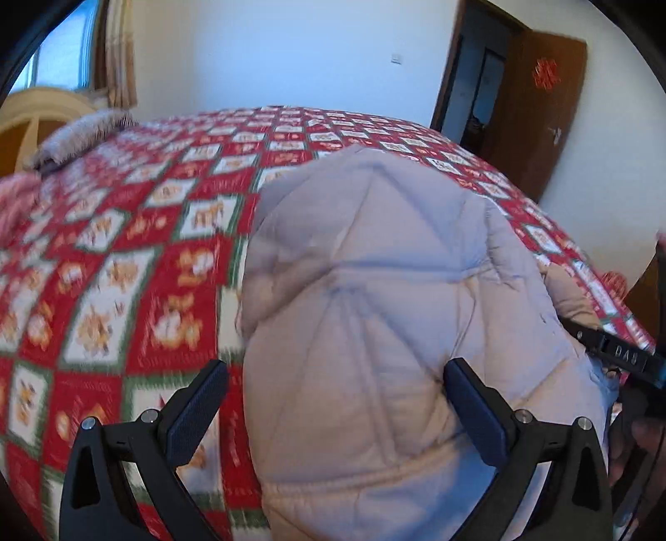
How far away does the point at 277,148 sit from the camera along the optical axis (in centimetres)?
47.6

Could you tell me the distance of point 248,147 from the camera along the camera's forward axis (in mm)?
480

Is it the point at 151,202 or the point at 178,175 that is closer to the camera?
the point at 151,202

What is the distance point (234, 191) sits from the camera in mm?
332

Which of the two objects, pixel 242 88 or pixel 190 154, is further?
pixel 242 88

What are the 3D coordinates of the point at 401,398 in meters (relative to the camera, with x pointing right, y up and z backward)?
(0.025, -0.041, -0.086)

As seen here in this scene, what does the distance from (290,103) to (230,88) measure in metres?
0.503

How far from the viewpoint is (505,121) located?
1722 mm

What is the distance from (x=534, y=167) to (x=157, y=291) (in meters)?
2.560

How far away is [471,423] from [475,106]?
15.581ft

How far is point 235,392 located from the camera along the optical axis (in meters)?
0.148

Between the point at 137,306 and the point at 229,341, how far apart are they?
104 mm

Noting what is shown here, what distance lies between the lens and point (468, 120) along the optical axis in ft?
10.306

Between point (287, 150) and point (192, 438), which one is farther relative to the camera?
point (287, 150)

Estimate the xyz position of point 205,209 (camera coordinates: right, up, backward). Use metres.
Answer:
(-0.172, 0.101, -0.296)

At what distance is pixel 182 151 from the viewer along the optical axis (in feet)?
1.494

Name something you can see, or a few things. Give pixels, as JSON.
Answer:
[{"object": "pale padded coat", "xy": [374, 291]}]

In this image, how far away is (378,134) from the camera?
69.9 cm
